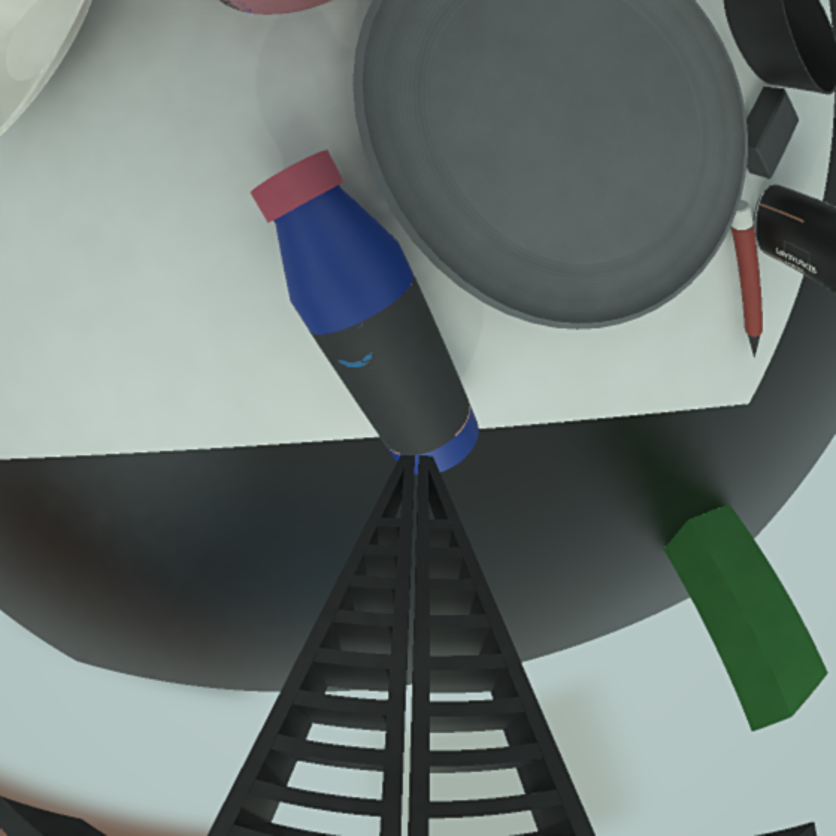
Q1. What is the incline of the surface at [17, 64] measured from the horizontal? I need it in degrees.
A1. 0

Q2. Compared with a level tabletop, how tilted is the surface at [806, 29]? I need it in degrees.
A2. 89

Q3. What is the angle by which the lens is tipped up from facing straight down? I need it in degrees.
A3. 40

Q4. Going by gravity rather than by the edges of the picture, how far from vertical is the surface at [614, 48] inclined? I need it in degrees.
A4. 90

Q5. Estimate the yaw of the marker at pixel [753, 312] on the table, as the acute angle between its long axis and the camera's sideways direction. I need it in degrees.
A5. 51

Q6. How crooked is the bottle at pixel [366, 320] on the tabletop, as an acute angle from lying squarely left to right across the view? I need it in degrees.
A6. 67

